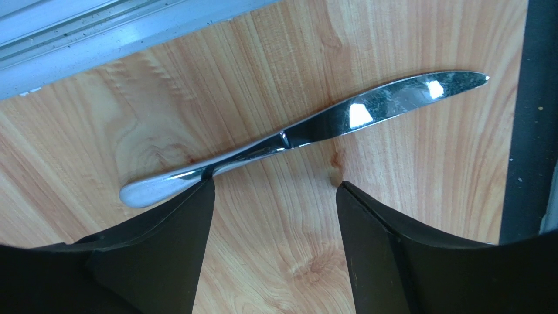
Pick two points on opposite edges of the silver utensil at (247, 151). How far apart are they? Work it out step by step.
Physical size ≈ 18.6 cm
Edge pixels: (120, 198), (470, 71)
Apparent size = √((470 − 120)² + (198 − 71)²) = 372 px
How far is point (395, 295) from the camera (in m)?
0.07
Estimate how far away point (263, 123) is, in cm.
13.5
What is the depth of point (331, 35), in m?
0.12
